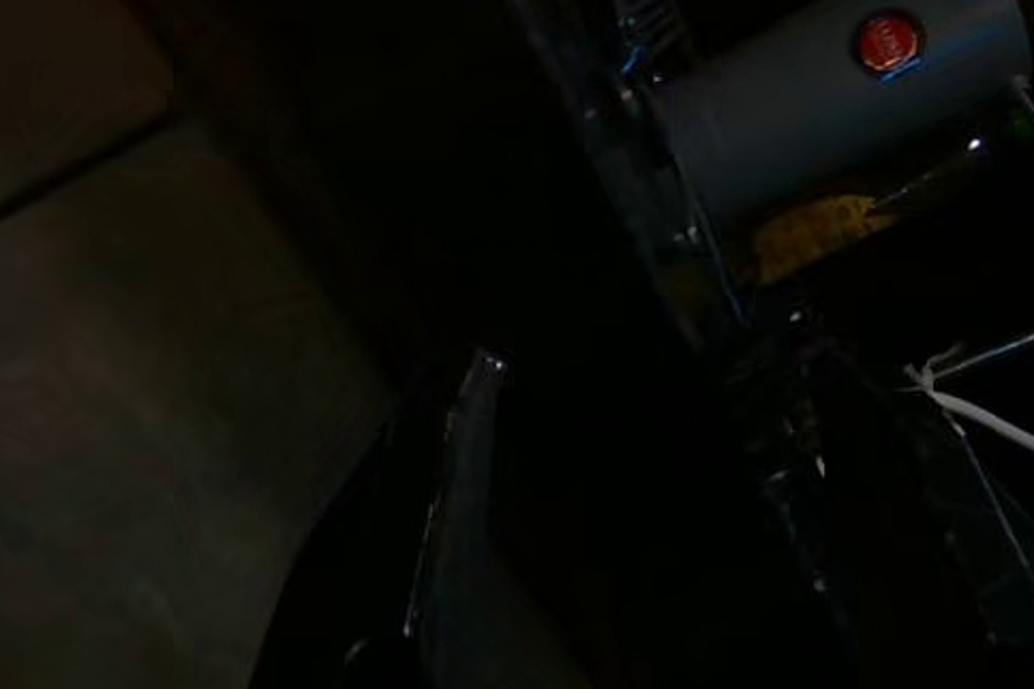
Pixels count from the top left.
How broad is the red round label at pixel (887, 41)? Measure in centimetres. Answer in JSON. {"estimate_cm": 4.3}
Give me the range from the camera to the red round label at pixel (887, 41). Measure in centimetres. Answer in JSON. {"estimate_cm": 62.2}
